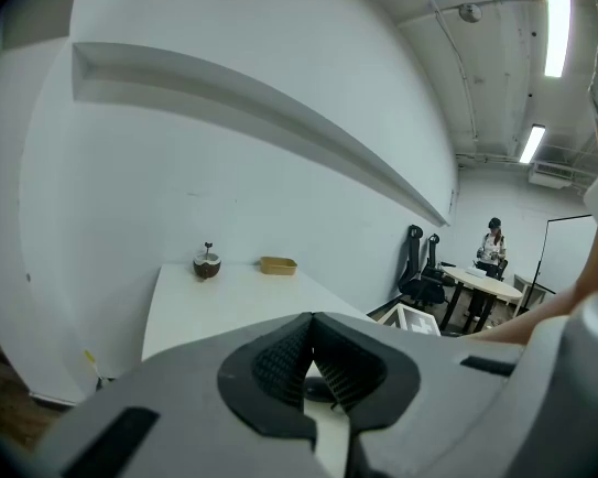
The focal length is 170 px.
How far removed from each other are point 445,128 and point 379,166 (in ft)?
7.99

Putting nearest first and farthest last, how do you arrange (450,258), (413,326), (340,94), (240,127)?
(413,326), (240,127), (340,94), (450,258)

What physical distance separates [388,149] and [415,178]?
64.1 centimetres

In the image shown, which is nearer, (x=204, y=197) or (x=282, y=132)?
(x=204, y=197)

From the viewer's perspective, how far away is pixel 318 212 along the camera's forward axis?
954 mm

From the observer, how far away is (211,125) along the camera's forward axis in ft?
1.77

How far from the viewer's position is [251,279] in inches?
25.55

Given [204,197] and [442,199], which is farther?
[442,199]

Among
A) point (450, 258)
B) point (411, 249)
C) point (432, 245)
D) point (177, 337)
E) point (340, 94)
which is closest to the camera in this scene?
point (177, 337)

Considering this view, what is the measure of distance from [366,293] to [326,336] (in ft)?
5.59

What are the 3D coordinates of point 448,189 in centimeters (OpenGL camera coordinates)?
(291.5, 94.1, -246.7)

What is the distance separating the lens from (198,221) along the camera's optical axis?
619 millimetres

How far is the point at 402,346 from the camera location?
0.06 metres

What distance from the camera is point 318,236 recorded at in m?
1.00

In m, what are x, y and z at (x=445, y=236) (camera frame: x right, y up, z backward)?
(3.699, 0.037, -3.353)

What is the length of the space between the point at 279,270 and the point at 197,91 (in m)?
0.82

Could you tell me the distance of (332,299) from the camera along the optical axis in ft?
2.03

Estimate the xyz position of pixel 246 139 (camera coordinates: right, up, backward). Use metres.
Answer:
(-0.231, 0.424, -0.632)

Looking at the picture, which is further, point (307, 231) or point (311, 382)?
point (307, 231)

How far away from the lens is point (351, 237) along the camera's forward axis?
3.922 ft

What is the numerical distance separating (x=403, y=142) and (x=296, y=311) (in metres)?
1.46

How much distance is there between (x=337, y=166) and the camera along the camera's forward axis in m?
0.95

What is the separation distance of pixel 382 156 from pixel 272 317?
1.11m
